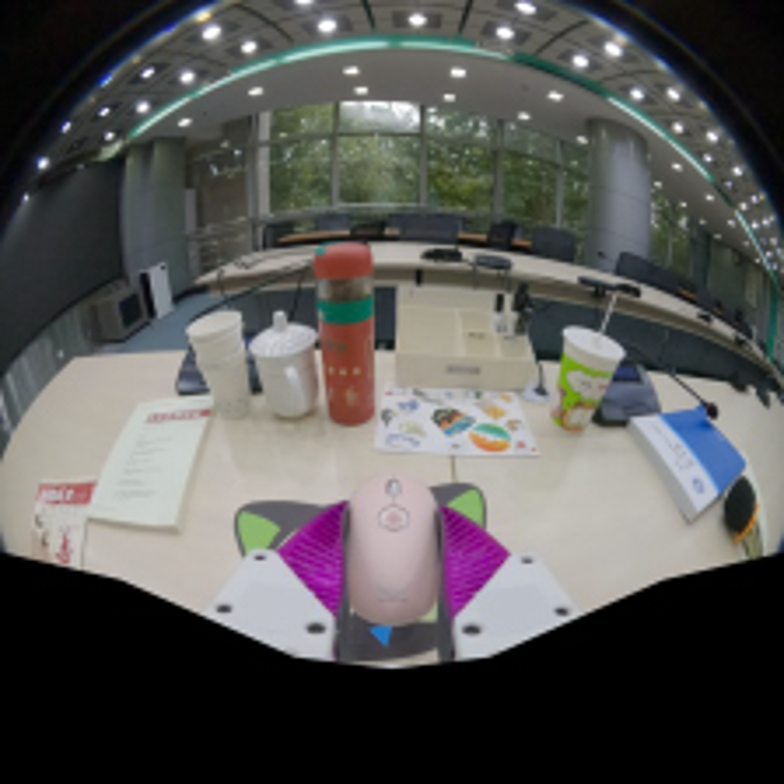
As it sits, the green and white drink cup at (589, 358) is 13.3 cm tall.
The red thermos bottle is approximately 5.9 cm in width.
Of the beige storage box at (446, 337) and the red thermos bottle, the beige storage box is less tall.
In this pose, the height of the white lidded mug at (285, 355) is 11.9 cm.
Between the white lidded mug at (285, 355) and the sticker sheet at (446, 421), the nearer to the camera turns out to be the white lidded mug.
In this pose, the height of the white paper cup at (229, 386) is 8.6 cm.
